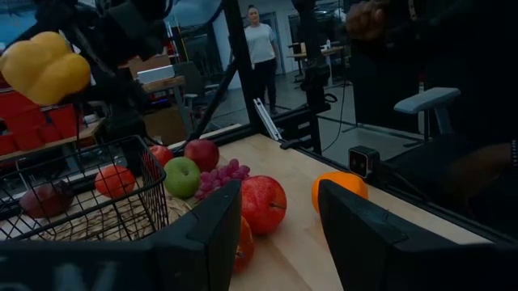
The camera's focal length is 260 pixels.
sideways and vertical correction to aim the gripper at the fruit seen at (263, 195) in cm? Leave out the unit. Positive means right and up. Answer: (-0.8, -12.9)
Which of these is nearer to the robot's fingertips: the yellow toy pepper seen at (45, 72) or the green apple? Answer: yellow toy pepper
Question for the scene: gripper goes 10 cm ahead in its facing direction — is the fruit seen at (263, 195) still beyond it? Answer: yep
